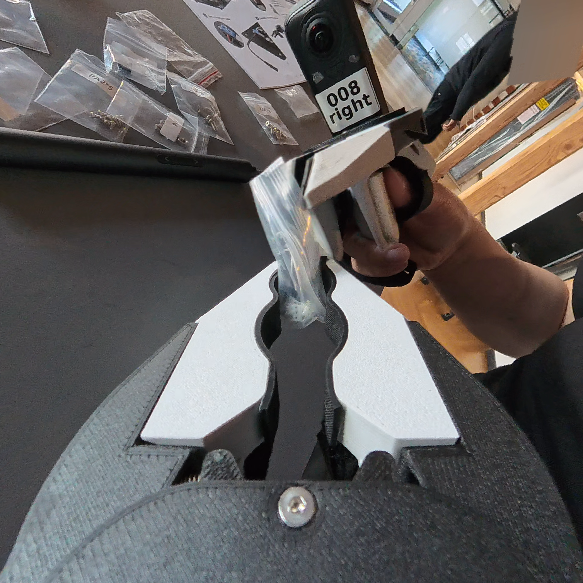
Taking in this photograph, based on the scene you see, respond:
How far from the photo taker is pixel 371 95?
218mm

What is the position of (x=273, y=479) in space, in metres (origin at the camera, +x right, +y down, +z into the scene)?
(-0.008, 0.092, 0.154)

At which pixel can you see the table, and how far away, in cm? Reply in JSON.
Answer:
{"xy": [56, 281], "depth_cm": 14.1}

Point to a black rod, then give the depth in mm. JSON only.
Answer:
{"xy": [96, 156], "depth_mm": 165}

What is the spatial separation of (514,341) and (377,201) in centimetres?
26.8

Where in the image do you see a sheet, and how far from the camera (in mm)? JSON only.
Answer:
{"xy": [224, 0], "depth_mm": 375}

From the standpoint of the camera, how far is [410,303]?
2.498 m

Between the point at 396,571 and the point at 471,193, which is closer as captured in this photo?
the point at 396,571

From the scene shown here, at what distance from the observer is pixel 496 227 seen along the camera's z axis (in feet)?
15.746

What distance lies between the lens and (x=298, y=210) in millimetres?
112

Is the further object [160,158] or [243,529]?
[160,158]

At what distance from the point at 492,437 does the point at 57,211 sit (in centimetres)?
19.1

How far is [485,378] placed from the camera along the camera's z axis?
0.830ft

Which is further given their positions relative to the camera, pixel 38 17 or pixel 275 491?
pixel 38 17

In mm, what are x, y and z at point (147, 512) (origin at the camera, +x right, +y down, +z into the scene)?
(-23, 35, 51)

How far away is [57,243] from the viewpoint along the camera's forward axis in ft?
0.485

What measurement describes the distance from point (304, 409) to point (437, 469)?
0.132 m

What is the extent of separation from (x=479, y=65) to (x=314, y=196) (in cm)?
251.2

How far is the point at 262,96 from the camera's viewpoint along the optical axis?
0.329 metres

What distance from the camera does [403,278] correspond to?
0.797 feet
